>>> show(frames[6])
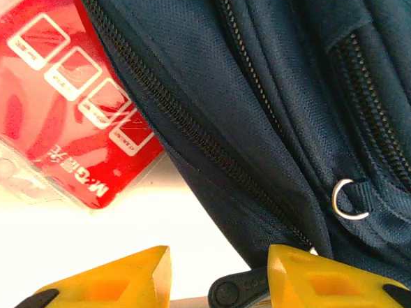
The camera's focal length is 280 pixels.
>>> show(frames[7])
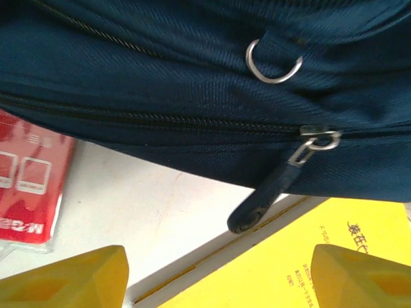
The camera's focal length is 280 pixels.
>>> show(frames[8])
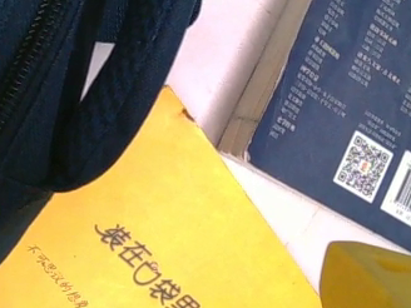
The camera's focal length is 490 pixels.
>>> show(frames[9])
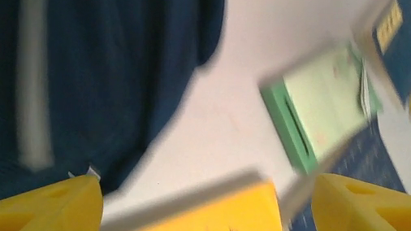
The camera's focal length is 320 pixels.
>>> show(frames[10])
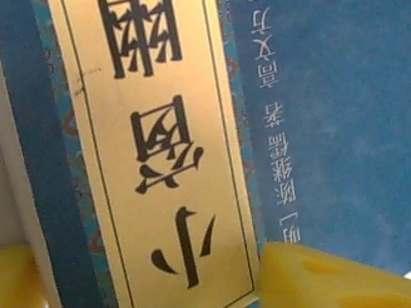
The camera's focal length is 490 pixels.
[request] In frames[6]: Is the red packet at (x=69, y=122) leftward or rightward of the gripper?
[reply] Left, no doubt.
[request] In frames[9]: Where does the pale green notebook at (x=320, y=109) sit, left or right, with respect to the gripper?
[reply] Looks like right.
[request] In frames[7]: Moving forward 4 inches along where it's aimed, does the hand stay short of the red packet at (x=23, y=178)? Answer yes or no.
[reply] no
